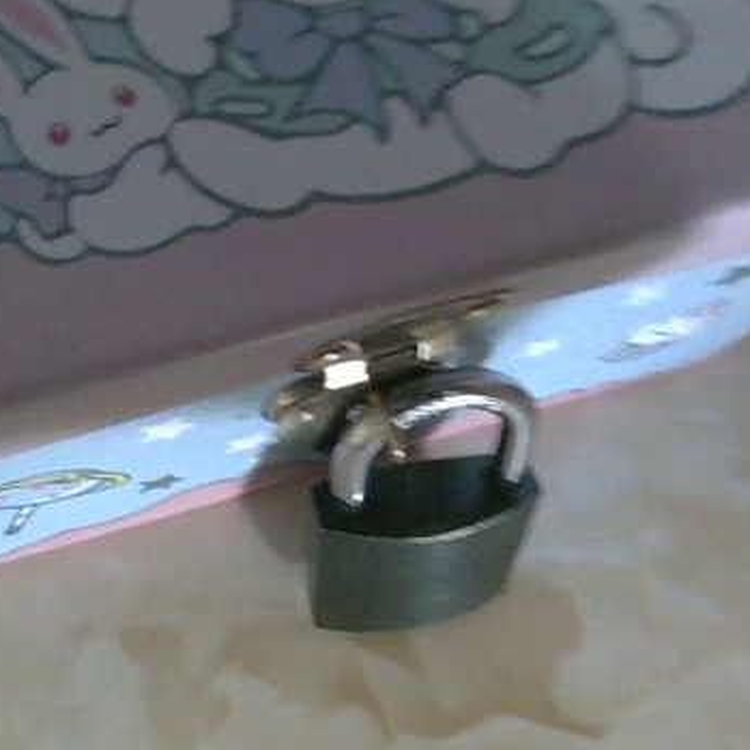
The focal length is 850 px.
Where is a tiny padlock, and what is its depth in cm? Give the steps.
Position in the image: (417, 540)
Edges: (314, 499), (538, 499)
Apparent size = 538 - 314 = 224 px
Physical size ≈ 3.1 cm
Depth = focal length * physical size / apparent size = 850 * 3.1 / 224 = 11.8 cm
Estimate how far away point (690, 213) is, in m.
0.075
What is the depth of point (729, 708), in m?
0.142
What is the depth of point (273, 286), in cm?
7.1
